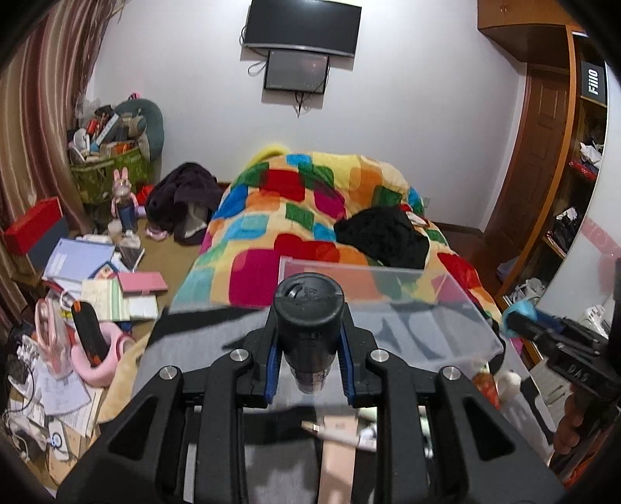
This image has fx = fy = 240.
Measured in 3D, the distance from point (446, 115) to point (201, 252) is 77.3 inches.
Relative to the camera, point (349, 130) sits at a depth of 60.9 inches.
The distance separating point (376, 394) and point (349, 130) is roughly 69.3 inches.
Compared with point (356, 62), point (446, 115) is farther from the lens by 9.0 inches.
